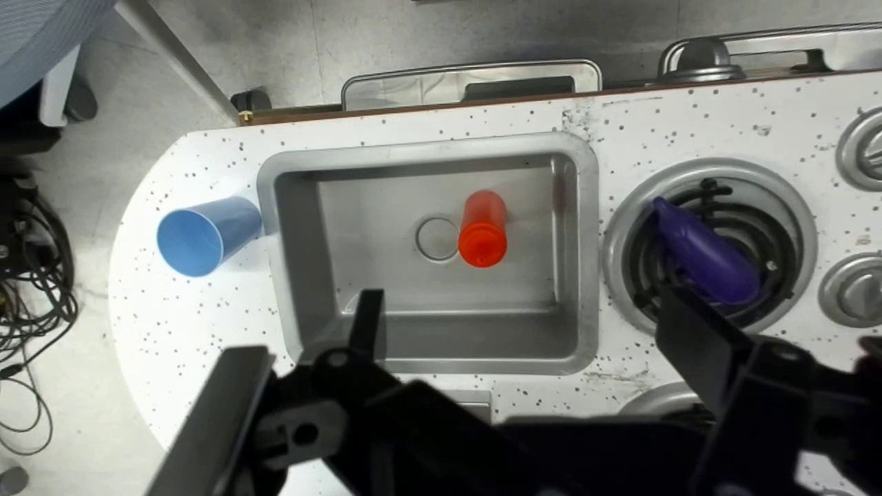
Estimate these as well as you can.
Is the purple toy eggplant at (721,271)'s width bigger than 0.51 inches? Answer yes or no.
Yes.

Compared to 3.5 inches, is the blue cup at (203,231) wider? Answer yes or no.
No.

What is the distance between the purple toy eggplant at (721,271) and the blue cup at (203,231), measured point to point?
The distance from the purple toy eggplant at (721,271) to the blue cup at (203,231) is 12.8 inches.

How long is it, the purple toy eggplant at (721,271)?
From one end to the other, the purple toy eggplant at (721,271) is roughly 2.9 inches.

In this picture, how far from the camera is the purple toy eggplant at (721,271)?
The depth at the purple toy eggplant at (721,271) is 11.5 inches.

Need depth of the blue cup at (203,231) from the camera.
The range from the camera to the blue cup at (203,231) is 13.3 inches.

